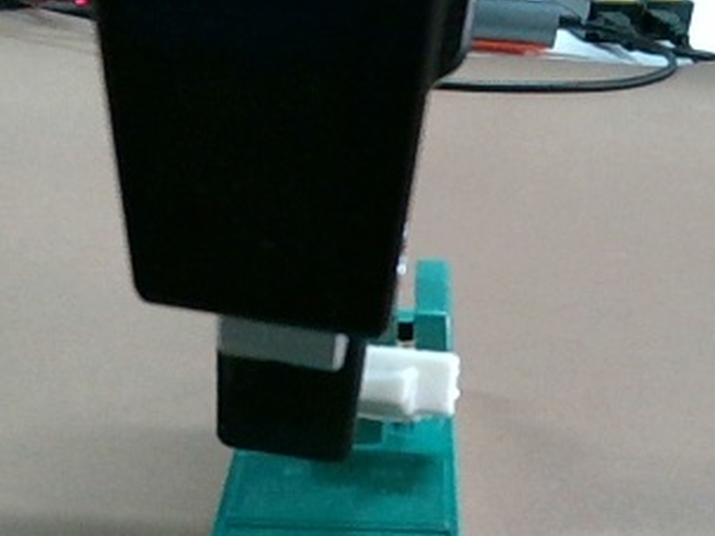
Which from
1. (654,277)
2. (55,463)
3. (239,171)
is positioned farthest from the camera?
(654,277)

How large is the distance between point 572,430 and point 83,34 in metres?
0.490

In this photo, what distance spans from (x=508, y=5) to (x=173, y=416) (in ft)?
1.648

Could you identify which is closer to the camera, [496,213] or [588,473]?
[588,473]

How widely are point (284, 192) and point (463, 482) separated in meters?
0.127

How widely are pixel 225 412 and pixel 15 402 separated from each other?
118 millimetres

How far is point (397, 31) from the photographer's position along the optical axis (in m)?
0.094

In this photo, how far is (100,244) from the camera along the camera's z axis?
32.7 cm

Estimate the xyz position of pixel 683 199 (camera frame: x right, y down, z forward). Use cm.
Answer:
(13.9, -2.9, 38.7)

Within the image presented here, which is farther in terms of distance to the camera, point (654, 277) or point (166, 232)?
point (654, 277)

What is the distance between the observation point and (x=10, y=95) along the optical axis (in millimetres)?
486

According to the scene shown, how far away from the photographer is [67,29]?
623 mm

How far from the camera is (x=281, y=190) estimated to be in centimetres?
10.6

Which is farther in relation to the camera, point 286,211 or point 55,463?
point 55,463

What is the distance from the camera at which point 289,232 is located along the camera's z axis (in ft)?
0.355

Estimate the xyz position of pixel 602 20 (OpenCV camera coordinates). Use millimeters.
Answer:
(183, -183, 693)

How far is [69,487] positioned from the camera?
0.209 metres

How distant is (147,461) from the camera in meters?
0.218

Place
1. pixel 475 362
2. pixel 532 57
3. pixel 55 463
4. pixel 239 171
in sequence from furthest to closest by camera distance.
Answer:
pixel 532 57 > pixel 475 362 > pixel 55 463 > pixel 239 171

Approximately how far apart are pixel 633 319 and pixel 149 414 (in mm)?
153

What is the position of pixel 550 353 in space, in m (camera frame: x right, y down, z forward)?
(0.058, 0.025, 0.269)

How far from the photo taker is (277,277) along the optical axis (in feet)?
0.367
